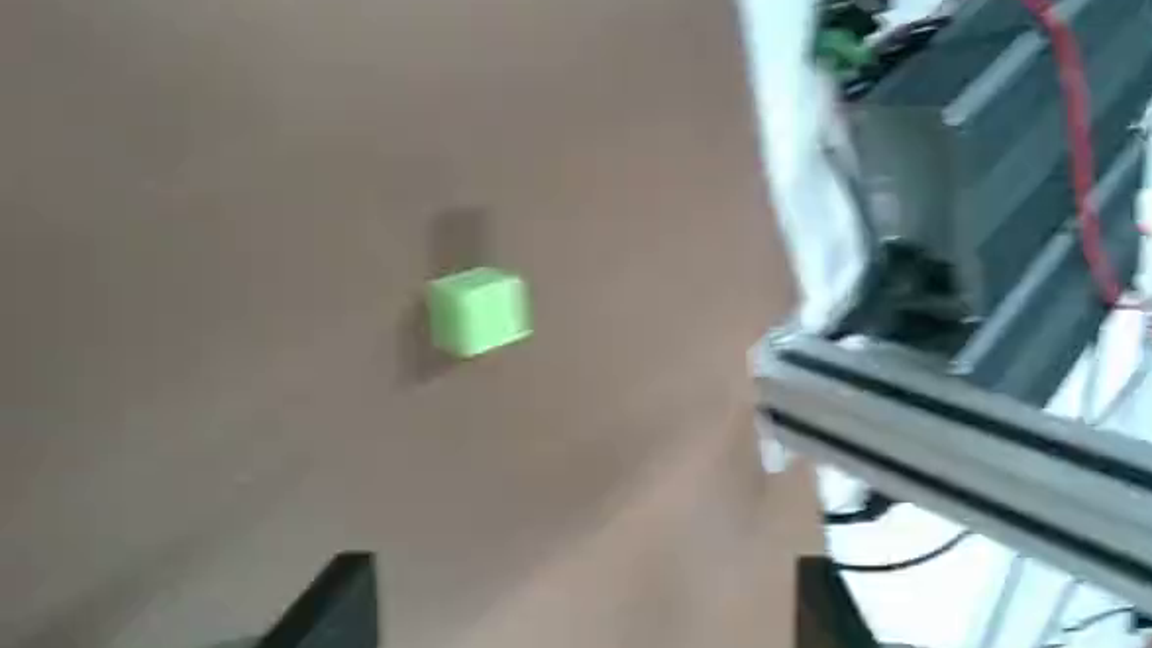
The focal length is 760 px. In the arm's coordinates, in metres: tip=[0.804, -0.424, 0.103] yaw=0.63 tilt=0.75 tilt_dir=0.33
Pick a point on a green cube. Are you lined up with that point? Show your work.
Green cube: at (475, 317)
Going straight down, the gripper lands at: (373, 403)
Gap right in the image ≈ 0.023 m
Gap up in the image ≈ 0.029 m
Image right, in the arm's axes = (cos(yaw), sin(yaw)) = (cos(0.63), sin(0.63)) = (0.808, 0.589)
Image up, in the arm's axes = (-sin(yaw), cos(yaw)) = (-0.589, 0.808)
Move = gap right × image right + gap up × image up = 0.023 × (0.808, 0.589) + 0.029 × (-0.589, 0.808) = (0.002, 0.037) m
Target = tip + move = (0.804, -0.424) + (0.002, 0.037) = (0.806, -0.387) m
Length of the move = √(0.002² + 0.037²) = 0.037 m
Lined up (within 0.02 m)? 0.037 ≥ 0.02, so no
